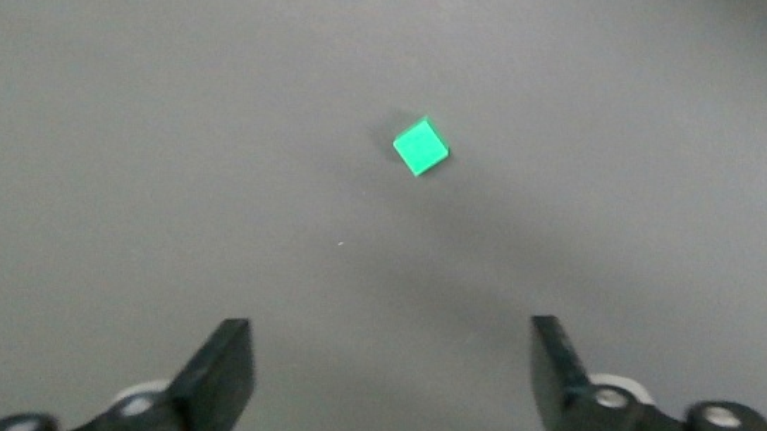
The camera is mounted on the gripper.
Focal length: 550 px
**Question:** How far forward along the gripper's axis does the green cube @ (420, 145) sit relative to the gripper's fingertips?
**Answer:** The green cube @ (420, 145) is 33.7 centimeters ahead.

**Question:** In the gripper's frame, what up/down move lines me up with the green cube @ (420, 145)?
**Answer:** The gripper should go 3.9 centimeters up.

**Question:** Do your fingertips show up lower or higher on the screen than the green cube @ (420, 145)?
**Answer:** The fingertips are lower in the photo.

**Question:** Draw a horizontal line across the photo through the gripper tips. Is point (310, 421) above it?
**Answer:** No.

